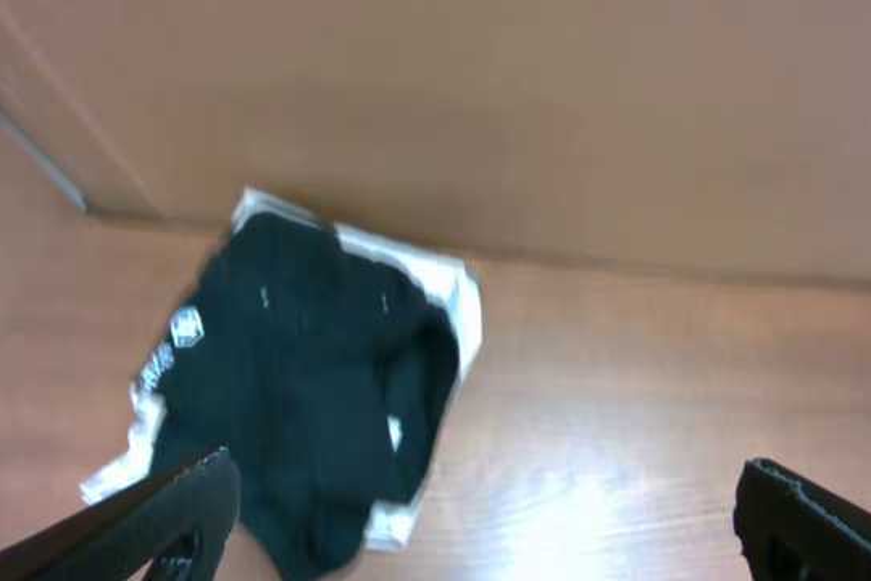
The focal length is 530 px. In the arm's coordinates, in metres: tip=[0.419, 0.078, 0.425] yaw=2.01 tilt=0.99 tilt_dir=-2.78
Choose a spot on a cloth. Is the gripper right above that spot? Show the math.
Cloth: pixel (307, 376)
Spot straight below the gripper: (431, 571)
Error right in the picture: about -0.106 m
Error up in the picture: about 0.126 m
Picture right, in the arm's axes = (cos(yaw), sin(yaw)) = (cos(2.01), sin(2.01)) = (-0.425, 0.905)
Picture up, in the arm's axes = (-sin(yaw), cos(yaw)) = (-0.905, -0.425)
Move = error right * picture right + error up * picture up = -0.106 * (-0.425, 0.905) + 0.126 * (-0.905, -0.425) = (-0.069, -0.149) m
New position = tip + move = (0.419, 0.078) + (-0.069, -0.149) = (0.350, -0.071) m
Distance to move = sqrt((-0.069)^2 + (-0.149)^2) = 0.164 m
Lined up (within 0.02 m)? 0.164 >= 0.02, so no
